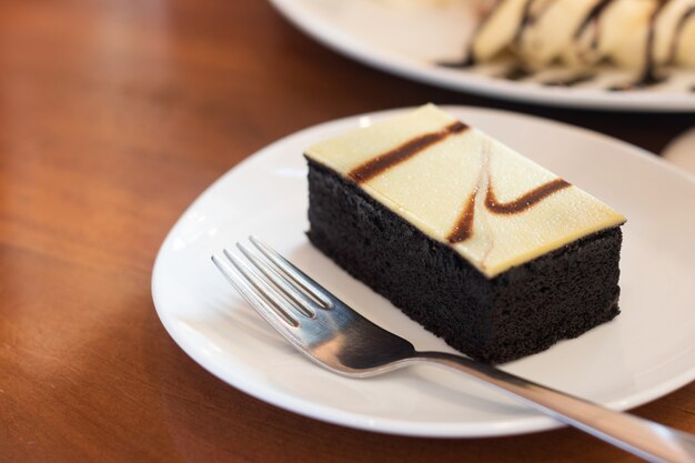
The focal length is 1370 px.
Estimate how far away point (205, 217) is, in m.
0.456
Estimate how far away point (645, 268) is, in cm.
43.7
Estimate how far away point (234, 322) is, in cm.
40.8
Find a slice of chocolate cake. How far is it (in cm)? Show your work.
Pixel: (465, 233)
Endpoints: (305, 153), (616, 307)
Size in pixels = √((616 - 305)² + (307 - 153)²) = 347 px
True size ≈ 10.4 cm
Distance from the camera = focal length × true size / size in pixels = 1370 × 10.4 / 347 = 41.1 cm
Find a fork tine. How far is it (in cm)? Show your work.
Pixel: (267, 289)
Endpoints: (223, 250), (300, 322)
Size in pixels = √((300 - 223)² + (322 - 250)²) = 105 px
True size ≈ 3.1 cm
Distance from the camera = focal length × true size / size in pixels = 1370 × 3.1 / 105 = 40.4 cm
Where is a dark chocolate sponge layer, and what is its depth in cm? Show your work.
Pixel: (457, 282)
Endpoints: (311, 227), (608, 320)
Size in pixels = √((608 - 311)² + (320 - 227)²) = 311 px
True size ≈ 9.3 cm
Distance from the camera = focal length × true size / size in pixels = 1370 × 9.3 / 311 = 41.0 cm
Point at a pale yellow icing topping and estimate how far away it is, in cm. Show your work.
Pixel: (465, 178)
Endpoints: (325, 140), (618, 224)
Size in pixels = √((618 - 325)² + (224 - 140)²) = 305 px
True size ≈ 9.2 cm
Distance from the camera = focal length × true size / size in pixels = 1370 × 9.2 / 305 = 41.3 cm
